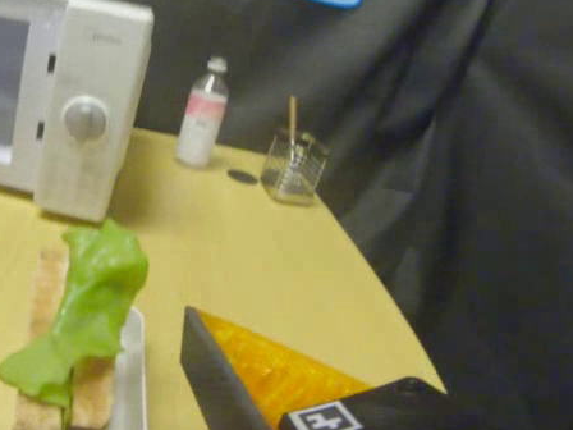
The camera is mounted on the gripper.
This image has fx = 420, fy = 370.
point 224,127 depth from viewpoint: 749mm
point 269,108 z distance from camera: 756mm
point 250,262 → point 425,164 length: 609mm
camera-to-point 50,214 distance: 386mm
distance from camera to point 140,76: 336mm
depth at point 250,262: 478mm
